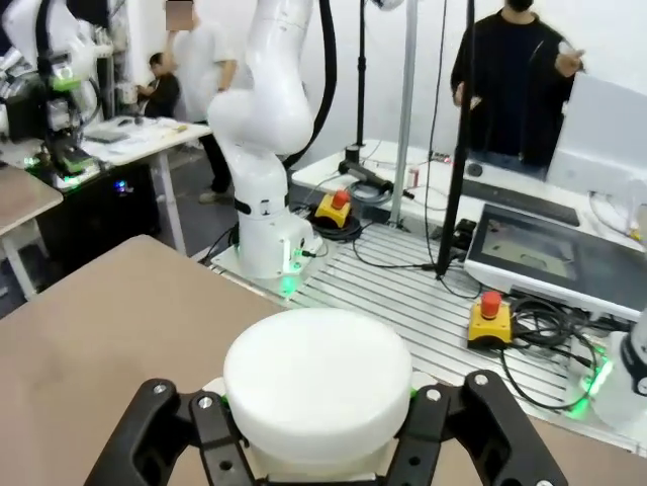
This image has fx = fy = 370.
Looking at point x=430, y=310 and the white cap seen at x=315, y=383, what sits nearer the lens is the white cap seen at x=315, y=383.
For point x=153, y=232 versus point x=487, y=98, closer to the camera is point x=487, y=98.
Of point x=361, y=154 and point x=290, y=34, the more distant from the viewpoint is point x=361, y=154.
